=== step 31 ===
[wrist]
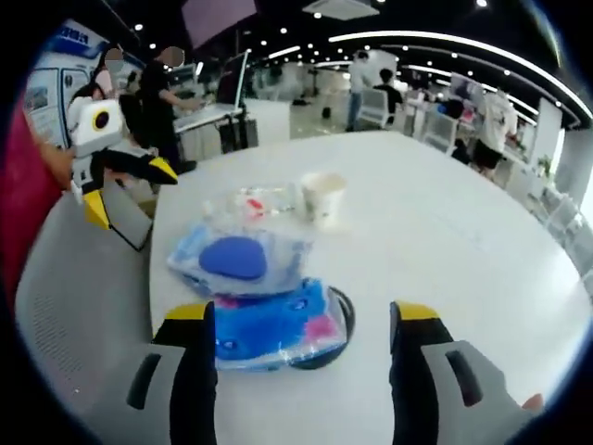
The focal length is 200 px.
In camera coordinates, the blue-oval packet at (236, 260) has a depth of 26.3 centimeters.
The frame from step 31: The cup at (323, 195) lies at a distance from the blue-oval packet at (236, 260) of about 15.8 centimeters.
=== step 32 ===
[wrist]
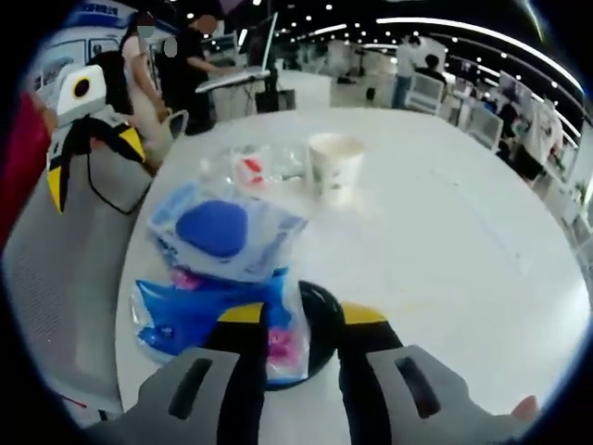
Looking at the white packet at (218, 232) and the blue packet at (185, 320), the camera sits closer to the blue packet.
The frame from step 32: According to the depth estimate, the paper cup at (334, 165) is 21.3 centimeters from the camera.
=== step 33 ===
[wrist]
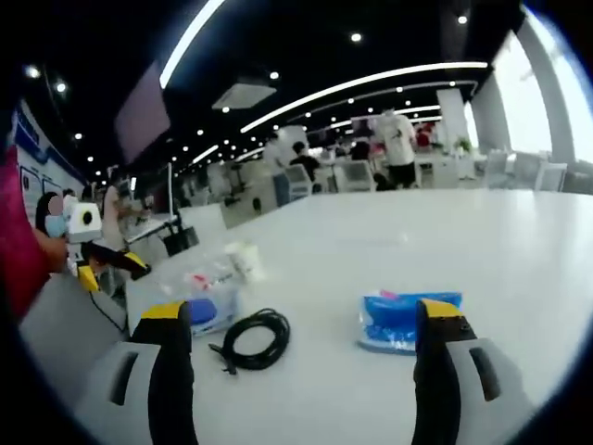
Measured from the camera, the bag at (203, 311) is 29.5 centimeters away.
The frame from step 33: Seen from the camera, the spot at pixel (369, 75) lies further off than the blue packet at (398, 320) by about 282.9 centimeters.
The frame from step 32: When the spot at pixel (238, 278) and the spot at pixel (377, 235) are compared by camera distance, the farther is the spot at pixel (377, 235).
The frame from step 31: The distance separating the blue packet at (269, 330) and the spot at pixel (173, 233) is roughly 28.6 centimeters.
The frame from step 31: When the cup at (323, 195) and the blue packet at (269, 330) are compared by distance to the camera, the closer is the blue packet.
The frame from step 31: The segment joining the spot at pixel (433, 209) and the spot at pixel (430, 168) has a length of 30.0 centimeters.
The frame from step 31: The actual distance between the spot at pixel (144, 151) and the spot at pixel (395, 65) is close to 516.7 centimeters.
